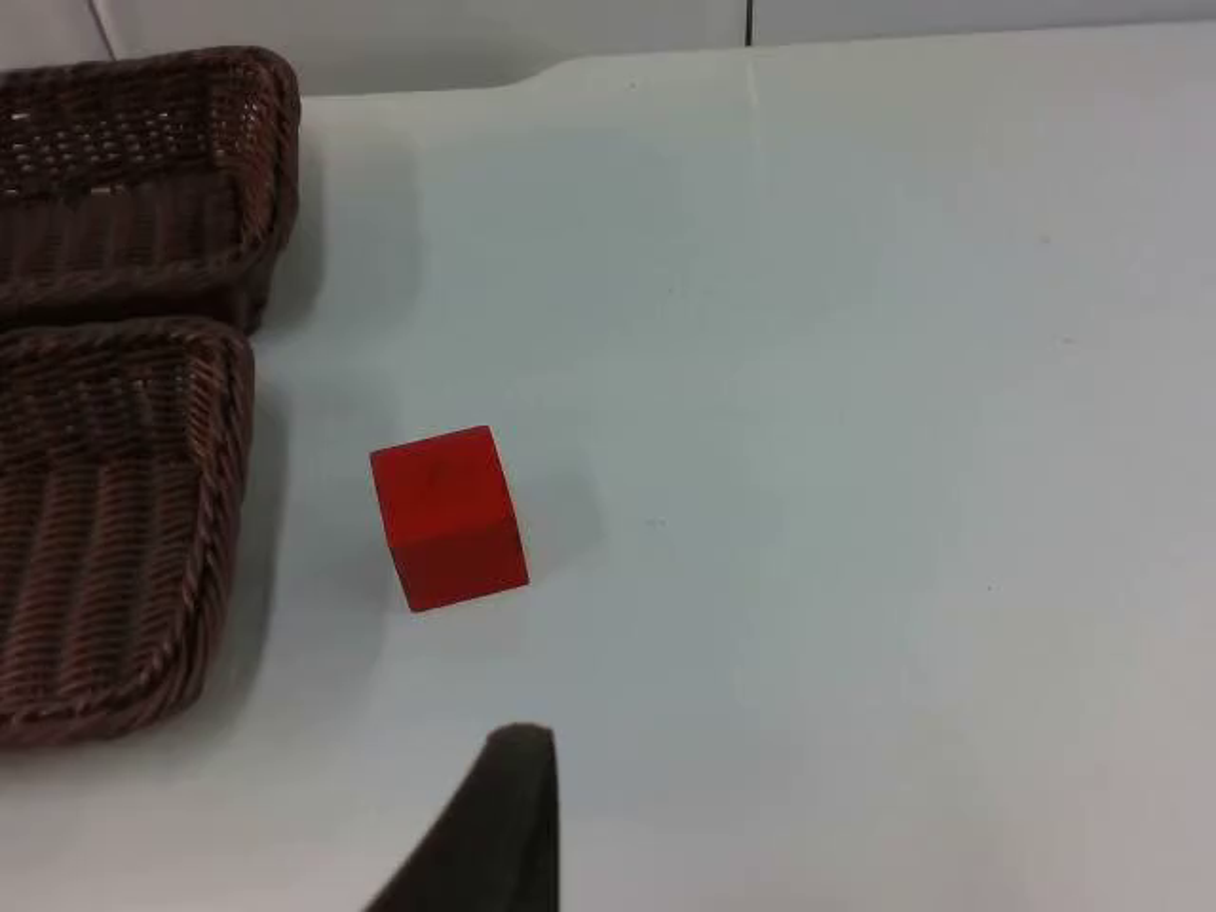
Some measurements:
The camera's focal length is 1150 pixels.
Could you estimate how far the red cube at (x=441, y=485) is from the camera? 17.5 inches.
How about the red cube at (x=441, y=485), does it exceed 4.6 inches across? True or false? False.
